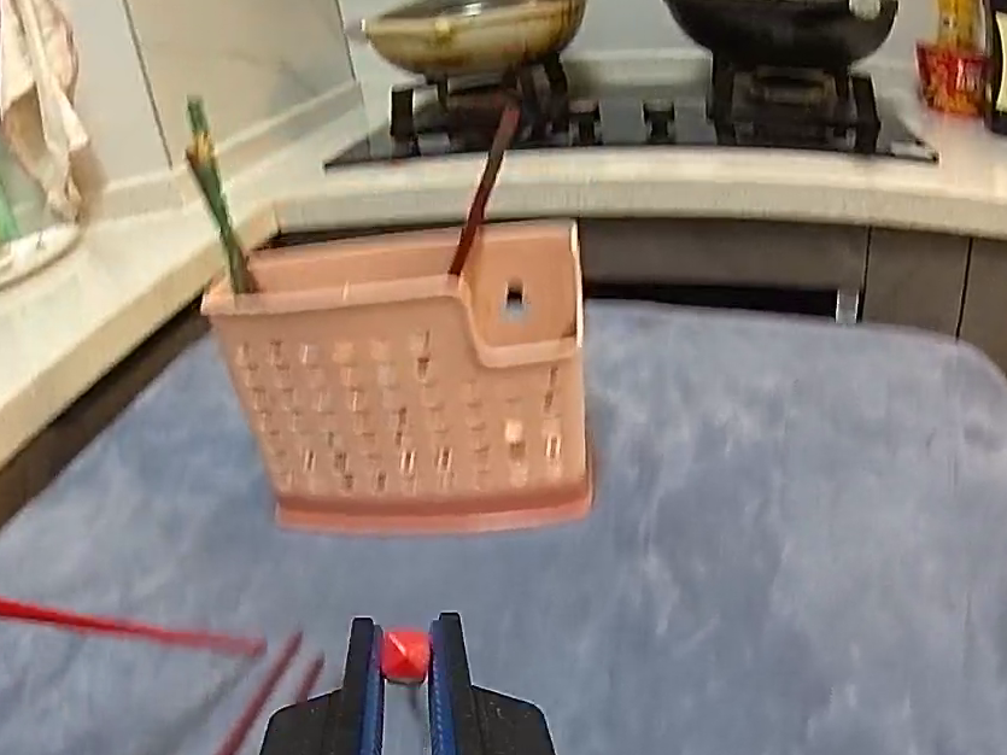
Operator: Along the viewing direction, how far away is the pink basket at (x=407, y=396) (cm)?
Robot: 37.0 cm
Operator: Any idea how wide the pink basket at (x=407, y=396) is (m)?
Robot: 0.180 m
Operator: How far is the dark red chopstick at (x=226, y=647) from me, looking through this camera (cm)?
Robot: 37.3 cm
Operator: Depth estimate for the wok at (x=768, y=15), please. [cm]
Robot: 67.4 cm
